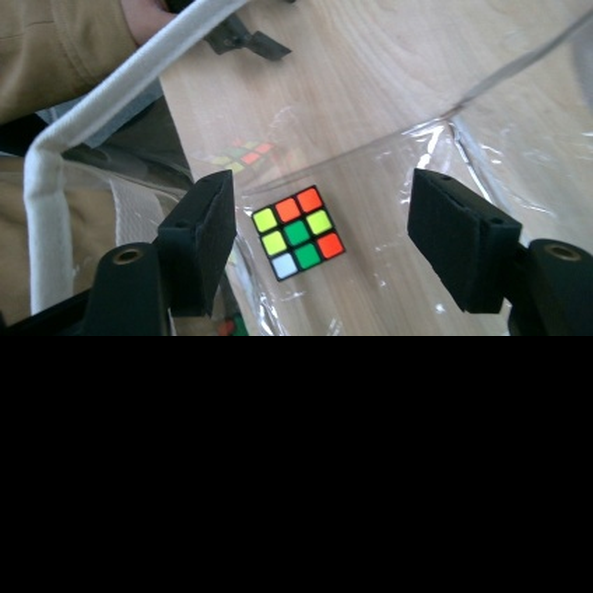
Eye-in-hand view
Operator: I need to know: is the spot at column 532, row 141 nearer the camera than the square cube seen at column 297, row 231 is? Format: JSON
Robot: {"value": false}
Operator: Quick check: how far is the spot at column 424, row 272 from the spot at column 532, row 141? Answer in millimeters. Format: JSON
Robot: {"value_mm": 158}
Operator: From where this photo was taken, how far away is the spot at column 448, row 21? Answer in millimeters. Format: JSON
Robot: {"value_mm": 306}
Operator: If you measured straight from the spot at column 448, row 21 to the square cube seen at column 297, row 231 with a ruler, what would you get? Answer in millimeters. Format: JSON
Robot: {"value_mm": 261}
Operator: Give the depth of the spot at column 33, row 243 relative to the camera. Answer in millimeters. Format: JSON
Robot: {"value_mm": 93}
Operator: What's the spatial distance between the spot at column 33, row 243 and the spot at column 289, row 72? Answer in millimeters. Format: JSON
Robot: {"value_mm": 262}
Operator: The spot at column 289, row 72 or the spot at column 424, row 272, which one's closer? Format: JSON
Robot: {"value": "spot at column 424, row 272"}
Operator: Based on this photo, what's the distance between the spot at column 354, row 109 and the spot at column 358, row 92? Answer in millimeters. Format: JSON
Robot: {"value_mm": 18}
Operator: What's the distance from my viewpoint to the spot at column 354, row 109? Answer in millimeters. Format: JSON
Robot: {"value_mm": 300}
